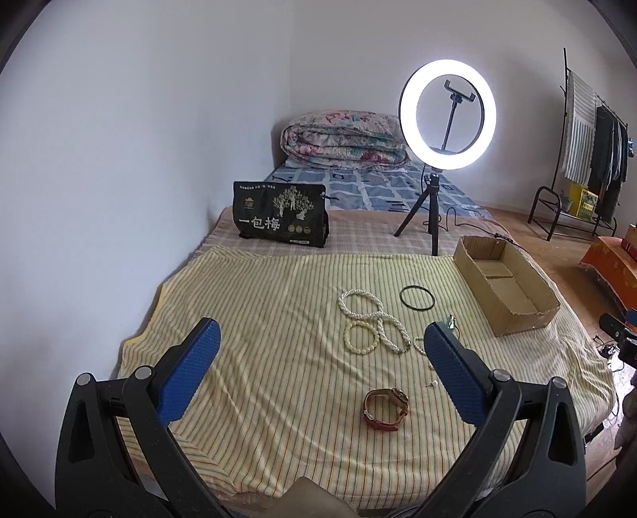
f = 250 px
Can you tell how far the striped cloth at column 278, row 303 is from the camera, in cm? 42.3 centimeters
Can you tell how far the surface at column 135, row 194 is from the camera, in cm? 33.3 centimeters
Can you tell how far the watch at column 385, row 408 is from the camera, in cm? 26.3 centimeters
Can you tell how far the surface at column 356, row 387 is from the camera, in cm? 29.3 centimeters
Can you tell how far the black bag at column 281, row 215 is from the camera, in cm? 56.9 centimeters
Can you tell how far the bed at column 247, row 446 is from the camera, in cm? 21.3 centimeters
